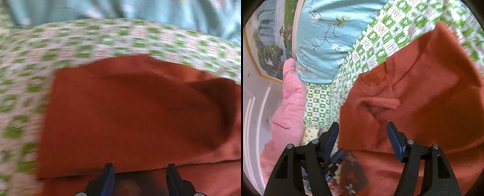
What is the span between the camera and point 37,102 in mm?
236

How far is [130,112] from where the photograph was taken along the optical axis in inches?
8.16

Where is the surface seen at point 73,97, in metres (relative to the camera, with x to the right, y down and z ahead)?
(-0.070, -0.002, 0.224)

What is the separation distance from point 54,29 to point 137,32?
0.779 feet

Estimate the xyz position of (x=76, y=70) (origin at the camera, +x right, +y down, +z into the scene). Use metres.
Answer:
(-0.081, -0.053, 0.280)

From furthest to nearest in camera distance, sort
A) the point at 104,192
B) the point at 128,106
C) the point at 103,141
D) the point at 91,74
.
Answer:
the point at 91,74 → the point at 128,106 → the point at 103,141 → the point at 104,192

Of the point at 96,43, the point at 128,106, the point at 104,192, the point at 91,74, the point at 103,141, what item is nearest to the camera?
the point at 104,192

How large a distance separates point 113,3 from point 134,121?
0.38 metres

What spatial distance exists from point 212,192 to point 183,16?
487mm

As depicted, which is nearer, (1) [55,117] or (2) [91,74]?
(1) [55,117]

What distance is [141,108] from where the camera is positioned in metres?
0.21

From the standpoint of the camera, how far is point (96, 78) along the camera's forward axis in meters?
0.27

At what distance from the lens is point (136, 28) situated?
1.328 ft

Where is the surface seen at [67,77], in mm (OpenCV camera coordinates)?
(-95, -39, 263)

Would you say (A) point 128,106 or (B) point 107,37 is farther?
(B) point 107,37

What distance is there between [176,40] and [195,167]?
1.221 feet

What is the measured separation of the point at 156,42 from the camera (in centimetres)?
39.7

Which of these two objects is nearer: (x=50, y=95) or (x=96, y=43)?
(x=50, y=95)

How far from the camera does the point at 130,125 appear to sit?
19.2 centimetres

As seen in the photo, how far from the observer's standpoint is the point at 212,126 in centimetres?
19.2

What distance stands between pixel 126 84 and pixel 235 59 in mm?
458

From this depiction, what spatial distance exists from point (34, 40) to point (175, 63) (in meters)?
0.38

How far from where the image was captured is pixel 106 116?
0.20 meters
